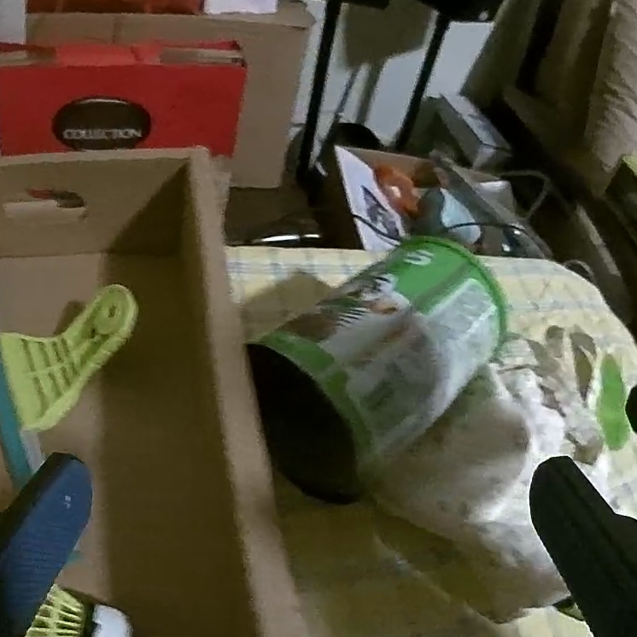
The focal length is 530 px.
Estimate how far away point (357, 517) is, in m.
0.286
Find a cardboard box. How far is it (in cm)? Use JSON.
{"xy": [272, 40], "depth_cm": 60.5}
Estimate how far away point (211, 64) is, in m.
0.531
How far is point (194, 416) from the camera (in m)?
0.303
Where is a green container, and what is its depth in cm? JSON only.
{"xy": [358, 376], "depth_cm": 23.6}
